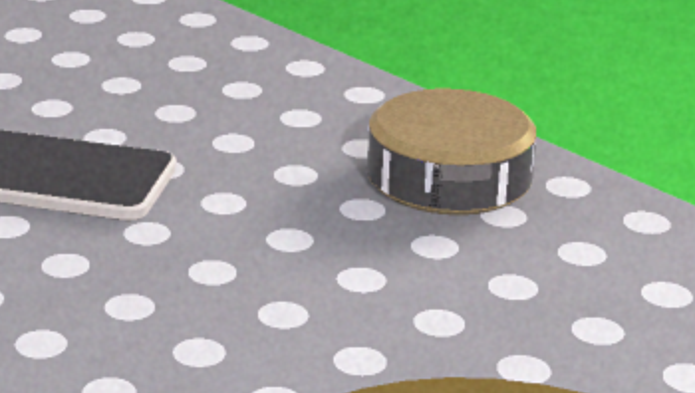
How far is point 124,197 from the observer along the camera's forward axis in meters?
0.90

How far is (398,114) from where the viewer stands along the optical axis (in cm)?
93.7

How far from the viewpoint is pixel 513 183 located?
0.92 metres

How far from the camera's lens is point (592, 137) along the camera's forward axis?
2962 millimetres

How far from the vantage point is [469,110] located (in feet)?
3.10

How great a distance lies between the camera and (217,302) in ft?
2.72

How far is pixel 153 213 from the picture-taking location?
0.90 meters
